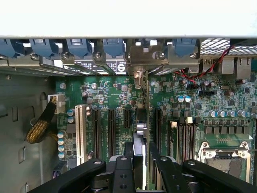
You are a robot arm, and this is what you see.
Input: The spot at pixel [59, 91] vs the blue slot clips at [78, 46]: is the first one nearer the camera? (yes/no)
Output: no
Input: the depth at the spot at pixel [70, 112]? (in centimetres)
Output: 20.8 cm
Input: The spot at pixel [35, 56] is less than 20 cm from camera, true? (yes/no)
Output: yes
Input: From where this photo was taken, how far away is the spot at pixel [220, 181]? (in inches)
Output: 3.2 in
